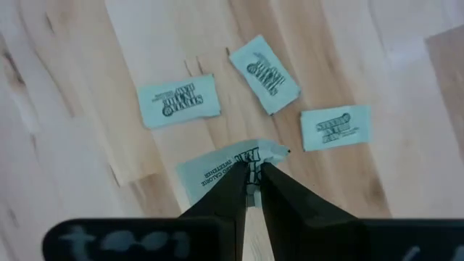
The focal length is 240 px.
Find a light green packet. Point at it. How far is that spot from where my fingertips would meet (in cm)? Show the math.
Where the fingertips would meet: pixel (255, 173), depth: about 11.0 cm
Light green packet: pixel (276, 89), depth: about 20.0 cm
Ahead = object depth - fingertip depth = 20.0 - 11.0 = 9.0 cm
Right of the fingertips: about 2.6 cm
Down from the fingertips: about -5.6 cm
Distance = sqrt(ahead^2 + right^2 + down^2) = sqrt(9.0^2 + 2.6^2 + (-5.6)^2) = 10.9 cm
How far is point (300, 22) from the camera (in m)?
0.20
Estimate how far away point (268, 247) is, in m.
0.20
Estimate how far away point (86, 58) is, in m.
0.18
